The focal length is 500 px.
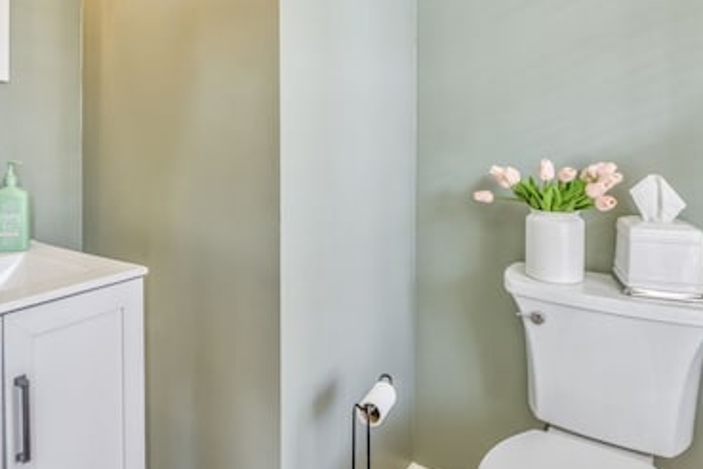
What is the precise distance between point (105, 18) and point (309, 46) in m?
0.69

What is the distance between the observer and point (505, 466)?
1247mm

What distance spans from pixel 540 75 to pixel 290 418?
1.19m

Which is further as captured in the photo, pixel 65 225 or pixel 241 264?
pixel 65 225

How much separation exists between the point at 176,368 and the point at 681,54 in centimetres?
156

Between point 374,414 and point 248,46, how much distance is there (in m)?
0.93

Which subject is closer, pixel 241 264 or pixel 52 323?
pixel 52 323

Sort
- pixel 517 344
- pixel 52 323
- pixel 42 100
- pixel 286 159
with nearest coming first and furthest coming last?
pixel 52 323
pixel 286 159
pixel 42 100
pixel 517 344

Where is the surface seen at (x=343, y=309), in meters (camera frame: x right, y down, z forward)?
(-0.04, 0.20, 1.42)

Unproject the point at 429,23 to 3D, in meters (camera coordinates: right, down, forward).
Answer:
(0.25, -0.71, 1.66)

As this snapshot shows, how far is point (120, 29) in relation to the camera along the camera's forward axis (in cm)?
131

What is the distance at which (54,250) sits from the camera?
1.26 meters

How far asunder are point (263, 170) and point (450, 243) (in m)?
0.82

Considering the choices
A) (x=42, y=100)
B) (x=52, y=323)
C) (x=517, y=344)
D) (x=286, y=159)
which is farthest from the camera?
(x=517, y=344)

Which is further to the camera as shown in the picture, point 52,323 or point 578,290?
point 578,290

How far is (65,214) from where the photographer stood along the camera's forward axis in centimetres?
145

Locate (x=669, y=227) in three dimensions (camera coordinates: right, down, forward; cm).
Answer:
(73, -3, 134)

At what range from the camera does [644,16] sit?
142 centimetres

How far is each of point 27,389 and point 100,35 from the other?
40.6 inches

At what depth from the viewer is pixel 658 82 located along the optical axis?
144 cm

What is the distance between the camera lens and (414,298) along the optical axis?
1.83 metres

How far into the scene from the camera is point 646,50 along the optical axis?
4.70ft

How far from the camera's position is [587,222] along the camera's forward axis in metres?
1.57
